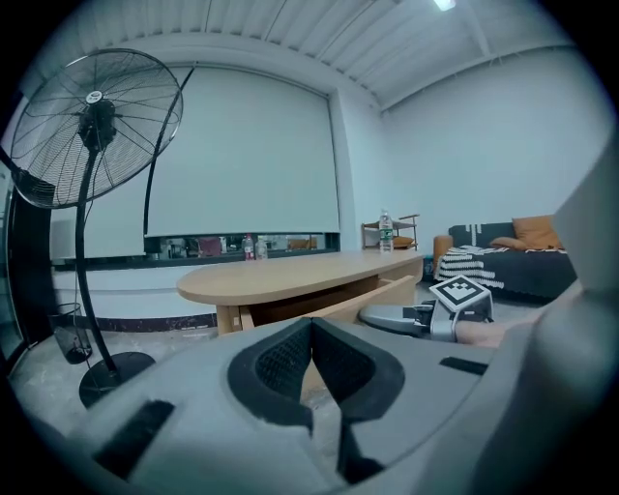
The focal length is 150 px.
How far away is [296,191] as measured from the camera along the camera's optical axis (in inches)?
52.44

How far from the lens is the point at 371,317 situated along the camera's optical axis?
172mm

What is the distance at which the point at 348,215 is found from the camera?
1.506 m

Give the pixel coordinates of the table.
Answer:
(290,276)

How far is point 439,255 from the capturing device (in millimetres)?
1045

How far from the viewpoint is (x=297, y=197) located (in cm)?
133.8

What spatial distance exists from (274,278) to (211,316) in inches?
34.43

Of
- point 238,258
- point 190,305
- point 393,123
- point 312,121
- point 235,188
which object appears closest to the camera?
point 190,305

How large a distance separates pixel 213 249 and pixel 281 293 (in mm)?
1246

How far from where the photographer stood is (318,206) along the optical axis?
146.1cm

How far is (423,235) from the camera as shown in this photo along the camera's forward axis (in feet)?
5.642

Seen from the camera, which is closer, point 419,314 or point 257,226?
point 419,314

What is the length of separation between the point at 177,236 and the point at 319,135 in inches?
69.55

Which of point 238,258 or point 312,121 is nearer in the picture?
point 238,258

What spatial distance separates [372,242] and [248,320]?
5.183 ft

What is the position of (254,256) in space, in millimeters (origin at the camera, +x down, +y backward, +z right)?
(76, -1100, -434)

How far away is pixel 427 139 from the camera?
4.736 feet

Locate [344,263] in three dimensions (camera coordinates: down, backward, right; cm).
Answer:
(5.3, -45.9, 11.1)
